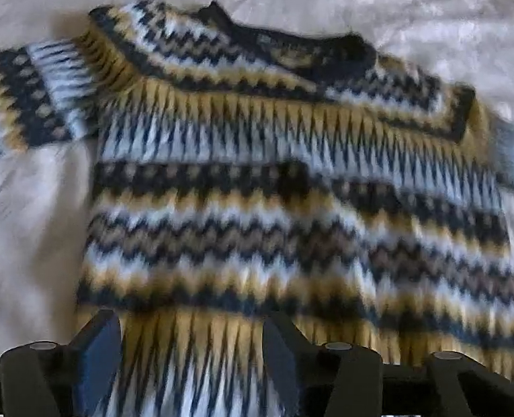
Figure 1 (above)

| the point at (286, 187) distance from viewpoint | 16 in |
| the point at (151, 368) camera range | 11 in |
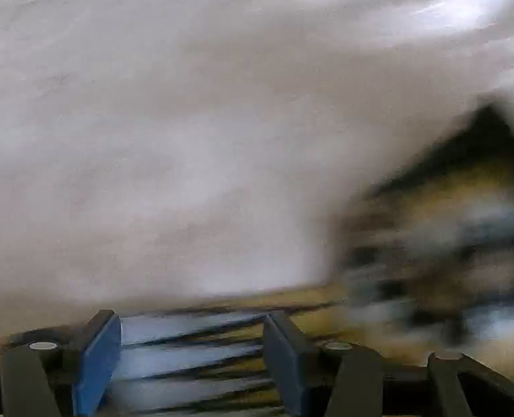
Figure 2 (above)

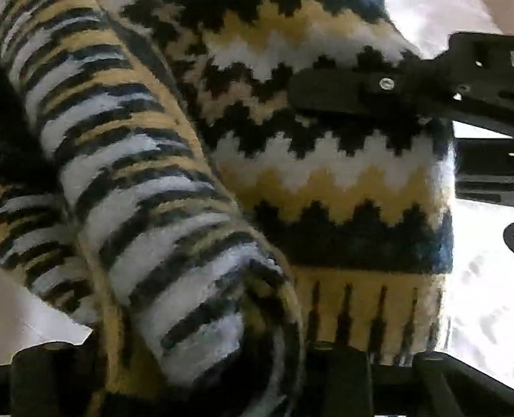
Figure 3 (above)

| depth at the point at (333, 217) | 7 in |
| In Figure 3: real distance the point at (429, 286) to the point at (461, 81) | 3 in |
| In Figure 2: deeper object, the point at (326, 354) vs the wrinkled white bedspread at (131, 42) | The wrinkled white bedspread at (131, 42) |
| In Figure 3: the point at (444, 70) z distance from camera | 6 in |
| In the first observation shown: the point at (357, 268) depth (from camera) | 14 in |
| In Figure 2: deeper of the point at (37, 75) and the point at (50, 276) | The point at (37, 75) |
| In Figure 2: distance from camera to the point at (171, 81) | 9 in |
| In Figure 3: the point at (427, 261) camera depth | 7 in |
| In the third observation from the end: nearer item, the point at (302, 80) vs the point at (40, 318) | The point at (40, 318) |
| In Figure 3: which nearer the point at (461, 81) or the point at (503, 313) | The point at (461, 81) |
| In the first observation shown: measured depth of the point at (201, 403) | 11 in |
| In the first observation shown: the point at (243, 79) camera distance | 18 in |
